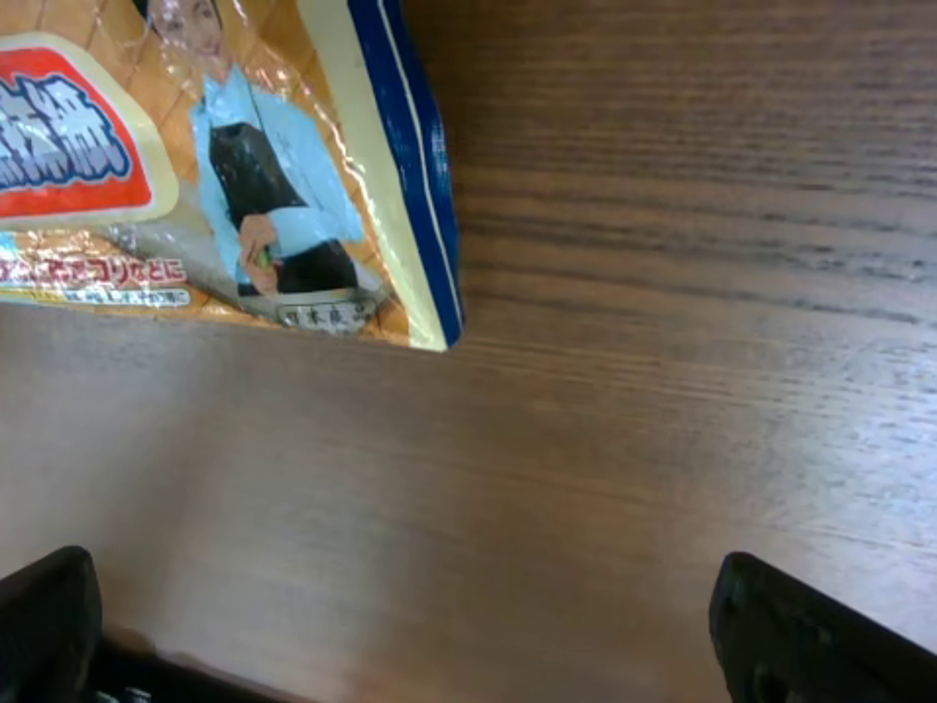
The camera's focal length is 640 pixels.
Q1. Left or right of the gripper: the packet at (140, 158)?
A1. Left

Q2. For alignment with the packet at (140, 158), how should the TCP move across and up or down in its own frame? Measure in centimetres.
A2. 6.0 cm left and 5.1 cm up

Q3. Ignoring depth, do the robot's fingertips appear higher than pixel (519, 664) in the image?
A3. Yes

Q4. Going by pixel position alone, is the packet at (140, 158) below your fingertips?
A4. No

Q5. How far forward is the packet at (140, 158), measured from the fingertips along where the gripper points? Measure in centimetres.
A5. 7.8 cm

